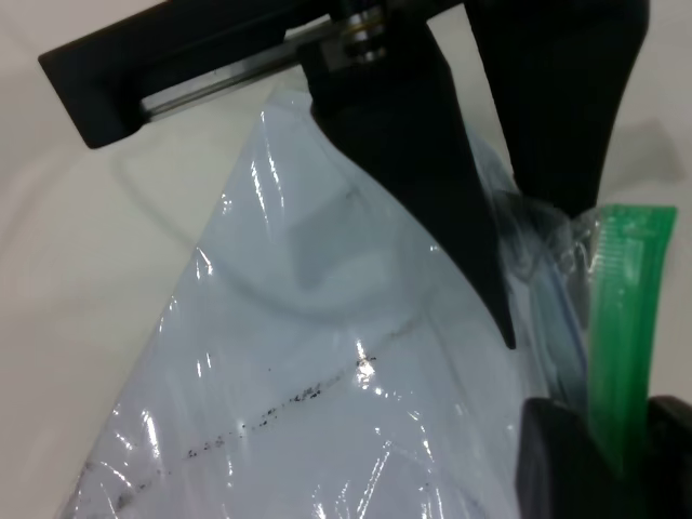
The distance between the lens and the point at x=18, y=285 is 294 millimetres.
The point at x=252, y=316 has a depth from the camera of 268 millimetres.
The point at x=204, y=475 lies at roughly 255 millimetres from the camera.
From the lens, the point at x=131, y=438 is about 265 millimetres away.
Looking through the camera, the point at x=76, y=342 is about 281 millimetres away.
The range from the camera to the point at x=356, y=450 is 245 millimetres.
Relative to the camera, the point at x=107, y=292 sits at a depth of 284 millimetres.
